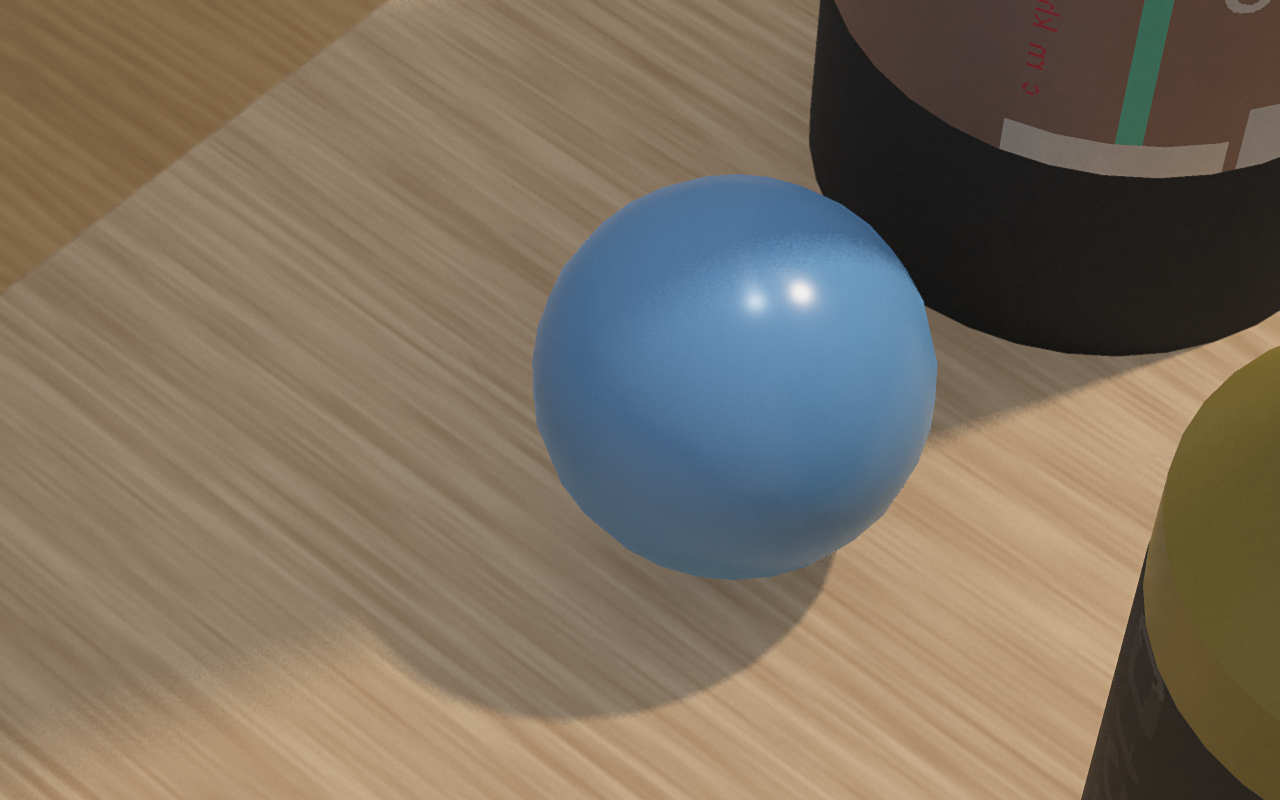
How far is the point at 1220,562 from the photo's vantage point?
11.79 inches

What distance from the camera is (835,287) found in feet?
1.267

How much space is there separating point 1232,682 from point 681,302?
0.358ft

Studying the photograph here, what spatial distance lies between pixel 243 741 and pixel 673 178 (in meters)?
0.120

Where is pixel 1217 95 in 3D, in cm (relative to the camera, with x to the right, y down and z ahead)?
(7.9, -4.1, 40.4)

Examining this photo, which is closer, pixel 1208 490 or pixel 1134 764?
pixel 1208 490

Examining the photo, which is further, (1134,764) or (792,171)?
(792,171)

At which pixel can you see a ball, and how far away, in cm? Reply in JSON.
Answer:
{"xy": [734, 376], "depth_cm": 38.0}

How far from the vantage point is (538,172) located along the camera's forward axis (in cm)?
46.9

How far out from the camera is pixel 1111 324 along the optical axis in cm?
44.2

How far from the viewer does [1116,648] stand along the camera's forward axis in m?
0.415

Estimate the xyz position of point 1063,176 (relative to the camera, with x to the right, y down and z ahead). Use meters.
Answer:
(0.060, -0.032, 0.418)

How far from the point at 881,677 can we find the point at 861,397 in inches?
1.84

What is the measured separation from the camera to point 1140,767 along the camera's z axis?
32.6cm

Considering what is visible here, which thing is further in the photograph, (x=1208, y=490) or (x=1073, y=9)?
(x=1073, y=9)

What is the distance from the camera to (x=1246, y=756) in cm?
30.2

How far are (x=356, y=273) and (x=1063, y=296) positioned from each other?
0.353 feet

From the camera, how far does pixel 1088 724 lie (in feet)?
1.336
